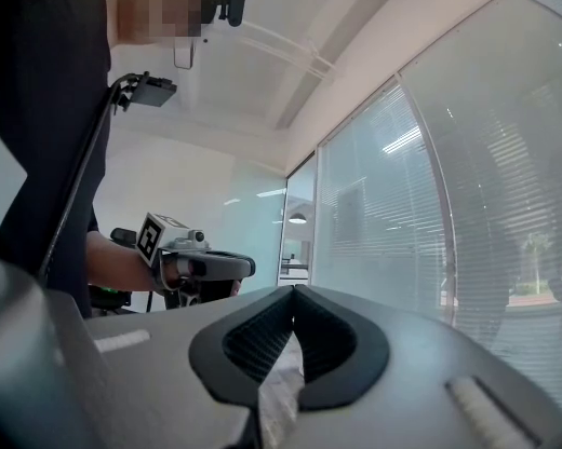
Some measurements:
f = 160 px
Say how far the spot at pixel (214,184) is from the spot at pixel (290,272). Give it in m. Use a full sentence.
From the spot at pixel (214,184) to the spot at pixel (290,272) it is 1.5 m.
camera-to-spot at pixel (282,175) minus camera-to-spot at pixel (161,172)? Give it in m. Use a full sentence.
Seen from the camera, the spot at pixel (282,175) lies further off than the spot at pixel (161,172) by about 0.6 m.
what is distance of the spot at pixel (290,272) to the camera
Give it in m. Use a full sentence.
The range from the camera to the spot at pixel (290,272) is 2.2 m.
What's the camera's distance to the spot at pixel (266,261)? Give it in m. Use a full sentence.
Measured from the camera, the spot at pixel (266,261) is 2.1 m away.
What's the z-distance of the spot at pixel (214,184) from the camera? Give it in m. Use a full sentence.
From the look of it, the spot at pixel (214,184) is 2.0 m from the camera.
